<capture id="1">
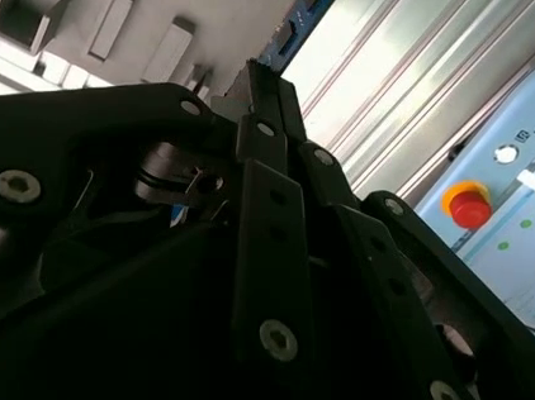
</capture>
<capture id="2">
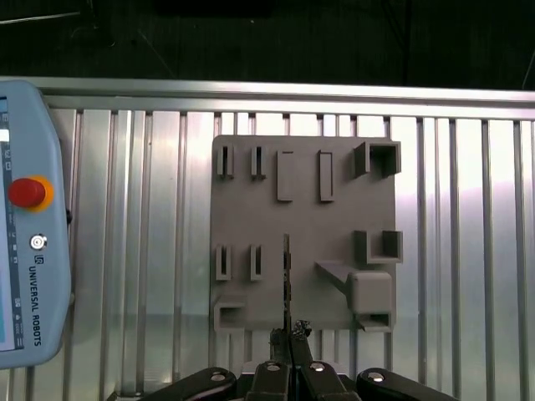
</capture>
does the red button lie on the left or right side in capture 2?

left

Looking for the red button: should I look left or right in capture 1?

right

